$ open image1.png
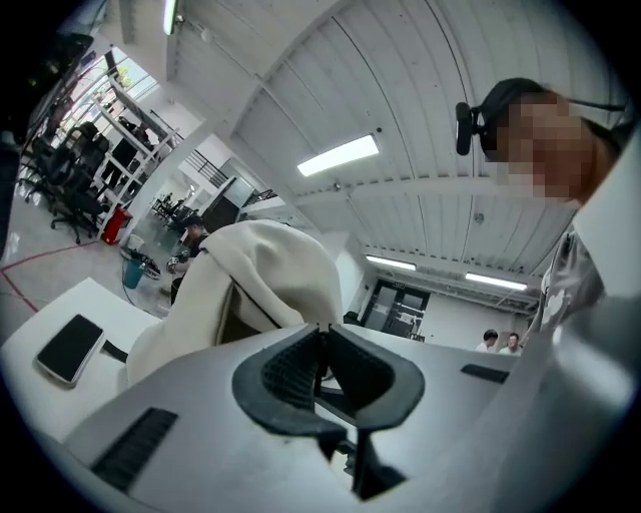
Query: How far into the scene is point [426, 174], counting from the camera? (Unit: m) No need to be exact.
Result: 1.5 m
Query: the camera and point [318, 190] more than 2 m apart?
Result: Yes
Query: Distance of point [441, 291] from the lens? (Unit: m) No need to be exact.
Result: 3.5 m
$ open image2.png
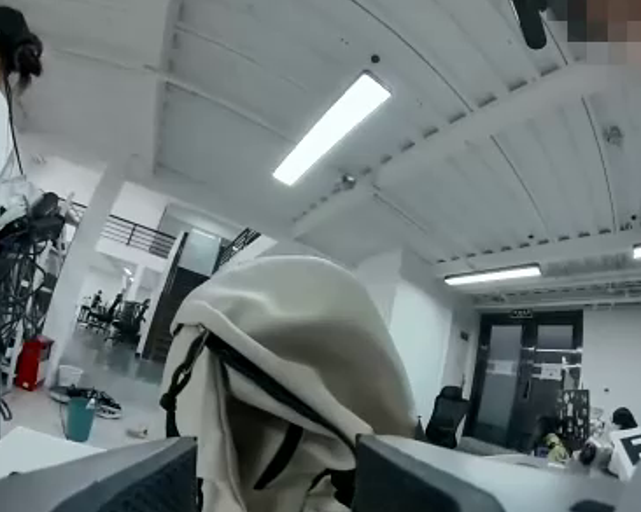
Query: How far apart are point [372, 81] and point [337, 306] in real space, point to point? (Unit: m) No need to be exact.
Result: 1.5 m
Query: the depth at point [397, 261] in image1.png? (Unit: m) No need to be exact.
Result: 2.9 m
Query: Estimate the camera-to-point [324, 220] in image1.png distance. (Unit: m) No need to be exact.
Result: 3.8 m
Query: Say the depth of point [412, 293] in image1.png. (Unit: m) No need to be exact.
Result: 4.4 m
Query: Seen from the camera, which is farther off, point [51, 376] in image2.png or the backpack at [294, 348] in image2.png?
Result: Point [51, 376] in image2.png
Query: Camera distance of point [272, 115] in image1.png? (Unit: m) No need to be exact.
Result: 1.7 m
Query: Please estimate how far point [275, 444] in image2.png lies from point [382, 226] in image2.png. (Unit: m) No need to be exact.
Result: 3.4 m
